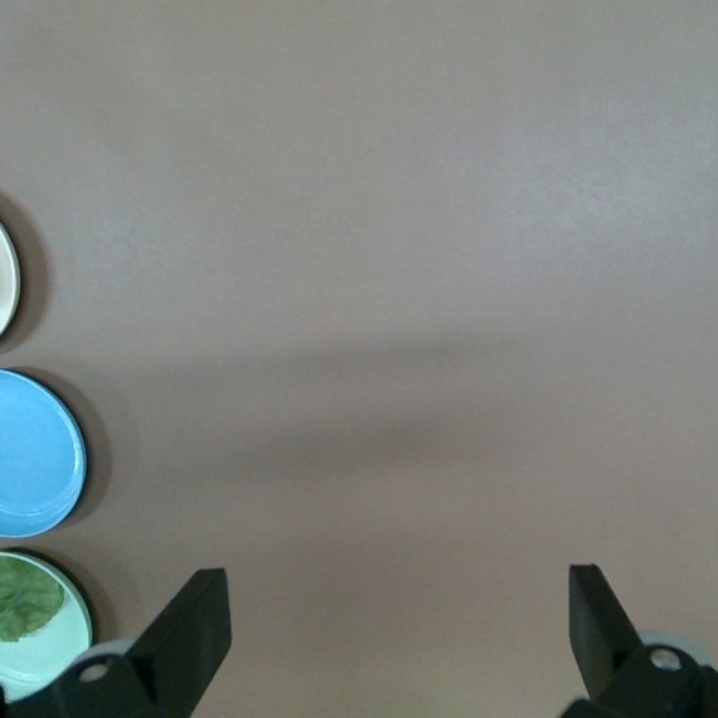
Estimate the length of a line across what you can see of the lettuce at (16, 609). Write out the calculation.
Real size ~ 10.1 cm
Opposite edges: (16, 558), (16, 640)
Size in pixels = 640 - 558 = 82 px
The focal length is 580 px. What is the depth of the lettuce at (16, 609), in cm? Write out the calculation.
Distance from the camera = focal length * real size / size in pixels = 580 * 10.1 / 82 = 71.4 cm
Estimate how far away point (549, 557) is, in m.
0.629
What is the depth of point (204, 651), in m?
0.133
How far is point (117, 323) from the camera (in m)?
0.632
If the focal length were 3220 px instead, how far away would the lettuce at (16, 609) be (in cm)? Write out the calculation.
Distance from the camera = focal length * real size / size in pixels = 3220 * 10.1 / 82 = 396.6 cm
